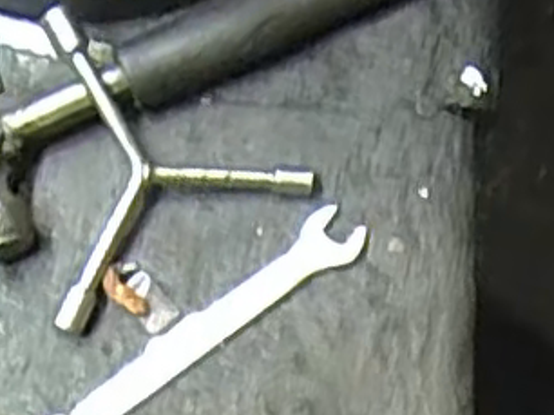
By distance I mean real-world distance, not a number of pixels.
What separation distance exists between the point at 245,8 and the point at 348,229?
9.9 cm

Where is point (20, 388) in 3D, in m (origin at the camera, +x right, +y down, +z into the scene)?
(-0.104, 0.073, 0.426)

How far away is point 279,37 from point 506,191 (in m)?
0.92

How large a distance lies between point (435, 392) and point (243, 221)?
10.4cm

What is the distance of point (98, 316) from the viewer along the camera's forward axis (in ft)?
1.42

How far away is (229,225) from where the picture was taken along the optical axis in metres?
0.45

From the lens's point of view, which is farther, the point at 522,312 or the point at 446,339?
the point at 522,312

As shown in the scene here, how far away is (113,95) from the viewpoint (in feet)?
1.45

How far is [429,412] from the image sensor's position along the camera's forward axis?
425mm

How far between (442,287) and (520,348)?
0.86 m

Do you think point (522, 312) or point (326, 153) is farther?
point (522, 312)

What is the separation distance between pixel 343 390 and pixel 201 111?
13.2 centimetres

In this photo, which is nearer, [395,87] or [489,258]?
[395,87]

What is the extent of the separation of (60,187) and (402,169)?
5.63 inches

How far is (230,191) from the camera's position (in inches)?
17.59

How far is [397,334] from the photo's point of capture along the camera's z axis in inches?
17.11

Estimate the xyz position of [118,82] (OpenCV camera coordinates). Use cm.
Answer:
(-6.4, -5.1, 43.9)

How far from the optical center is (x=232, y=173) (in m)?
0.44

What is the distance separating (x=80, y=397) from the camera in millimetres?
424

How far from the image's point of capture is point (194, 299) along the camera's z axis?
0.44m

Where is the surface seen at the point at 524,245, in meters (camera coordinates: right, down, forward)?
(0.295, 0.046, 1.314)
